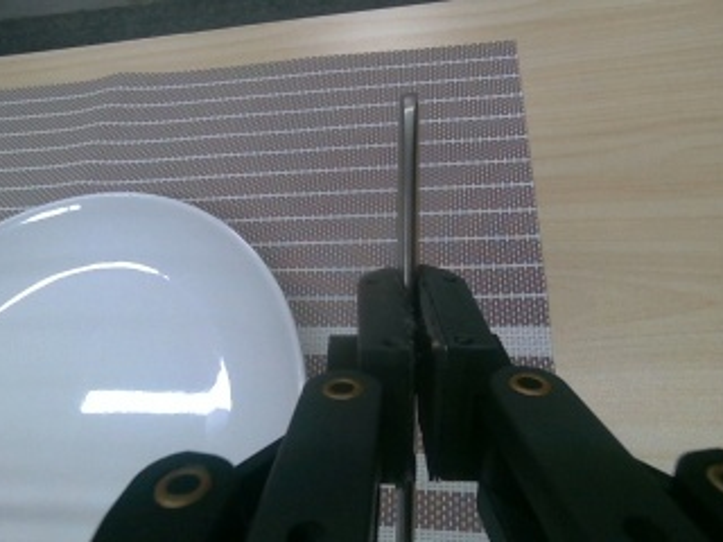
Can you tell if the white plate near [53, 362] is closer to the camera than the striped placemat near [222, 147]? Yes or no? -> yes
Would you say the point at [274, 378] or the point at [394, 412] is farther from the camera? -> the point at [274, 378]
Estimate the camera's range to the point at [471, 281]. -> 0.190 metres
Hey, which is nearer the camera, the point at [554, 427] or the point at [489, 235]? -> the point at [554, 427]
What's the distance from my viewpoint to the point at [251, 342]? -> 0.182 metres
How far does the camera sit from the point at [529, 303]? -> 0.182 metres
